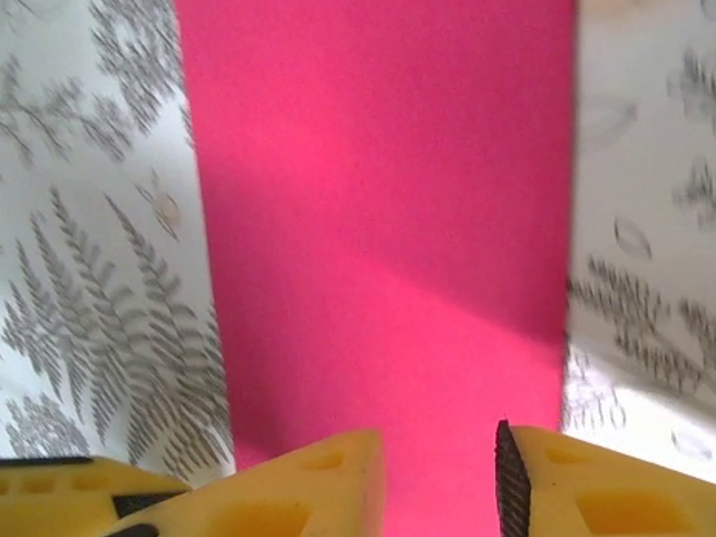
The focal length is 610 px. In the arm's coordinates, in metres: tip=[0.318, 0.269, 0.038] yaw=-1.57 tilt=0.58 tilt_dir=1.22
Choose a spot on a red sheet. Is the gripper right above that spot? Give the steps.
Red sheet: at (375, 3)
Spot straight below the gripper: (515, 378)
Offset right in the image ≈ -0.028 m
Offset up in the image ≈ 0.070 m
Image right, in the arm's axes = (cos(yaw), sin(yaw)) = (cos(-1.57), sin(-1.57)) = (0.001, -1.000)
Image up, in the arm's axes = (-sin(yaw), cos(yaw)) = (1.000, 0.001)
Move = offset right · image right + offset up · image up = -0.028 · (0.001, -1.000) + 0.070 · (1.000, 0.001) = (0.070, 0.028) m
Goal = tip + move = (0.318, 0.269) + (0.070, 0.028) = (0.388, 0.297) m
Length of the move = √(0.070² + 0.028²) = 0.075 m
Lined up (within 0.02 m)? 0.075 ≥ 0.02, so no
